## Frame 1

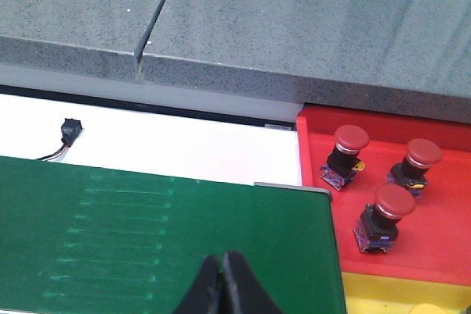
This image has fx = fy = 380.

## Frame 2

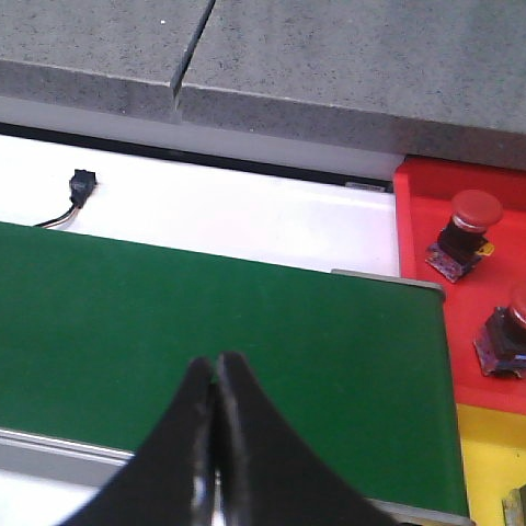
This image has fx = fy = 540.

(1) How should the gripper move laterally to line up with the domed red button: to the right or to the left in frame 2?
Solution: right
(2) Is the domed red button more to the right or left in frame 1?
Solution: right
